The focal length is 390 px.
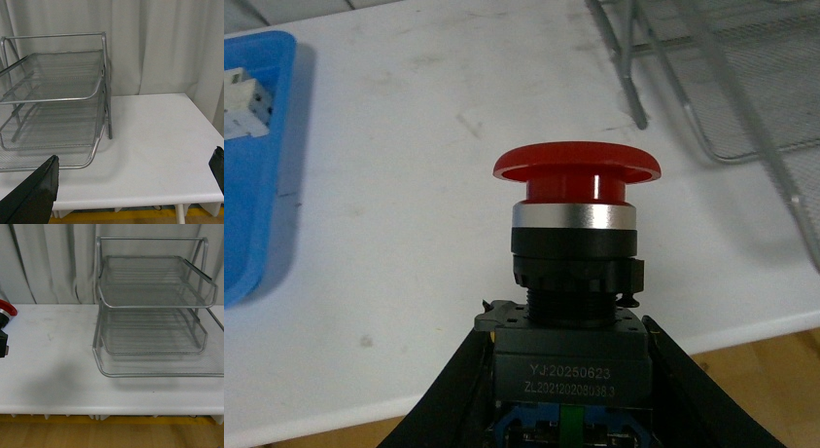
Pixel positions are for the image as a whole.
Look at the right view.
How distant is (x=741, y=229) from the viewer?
30.5 centimetres

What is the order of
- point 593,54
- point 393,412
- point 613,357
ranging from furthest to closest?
1. point 593,54
2. point 393,412
3. point 613,357

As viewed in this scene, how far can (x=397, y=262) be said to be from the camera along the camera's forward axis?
317 millimetres

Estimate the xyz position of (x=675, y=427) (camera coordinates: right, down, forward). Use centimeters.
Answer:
(2.9, 3.8, 7.2)

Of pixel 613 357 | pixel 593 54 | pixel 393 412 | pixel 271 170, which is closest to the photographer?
pixel 613 357

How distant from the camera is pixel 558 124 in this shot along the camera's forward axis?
37.5 centimetres

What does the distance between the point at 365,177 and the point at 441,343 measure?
0.18m

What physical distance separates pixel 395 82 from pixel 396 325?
268 millimetres

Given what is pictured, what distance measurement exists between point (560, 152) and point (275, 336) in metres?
0.31

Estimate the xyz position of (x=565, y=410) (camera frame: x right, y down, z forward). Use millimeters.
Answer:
(9, 36, 74)

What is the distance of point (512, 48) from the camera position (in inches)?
17.10

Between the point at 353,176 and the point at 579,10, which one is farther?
the point at 579,10

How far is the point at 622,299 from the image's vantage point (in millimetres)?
84

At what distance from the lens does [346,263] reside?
1.050 feet

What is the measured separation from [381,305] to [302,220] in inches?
4.60

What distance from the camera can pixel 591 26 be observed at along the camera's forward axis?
17.31 inches

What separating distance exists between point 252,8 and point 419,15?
0.19 meters

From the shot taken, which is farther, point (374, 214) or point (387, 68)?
point (387, 68)

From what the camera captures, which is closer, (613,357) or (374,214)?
(613,357)

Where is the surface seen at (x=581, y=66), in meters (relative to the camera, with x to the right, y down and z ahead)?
(0.063, -0.165, 0.410)

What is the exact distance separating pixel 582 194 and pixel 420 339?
0.790 ft

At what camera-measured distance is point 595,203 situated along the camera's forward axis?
0.260 feet

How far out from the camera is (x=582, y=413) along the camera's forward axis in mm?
74
